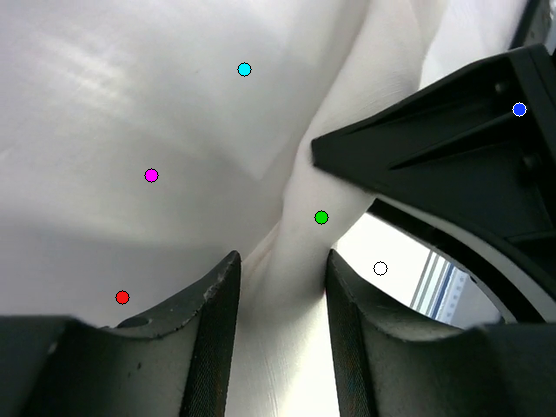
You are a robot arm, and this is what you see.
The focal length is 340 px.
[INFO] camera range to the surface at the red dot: 12.0 centimetres
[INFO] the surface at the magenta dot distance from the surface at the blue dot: 12.1 centimetres
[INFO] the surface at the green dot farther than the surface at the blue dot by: 4.5 centimetres
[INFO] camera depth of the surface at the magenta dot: 11.6 centimetres
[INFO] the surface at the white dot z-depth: 25.6 centimetres
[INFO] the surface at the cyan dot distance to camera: 13.0 centimetres
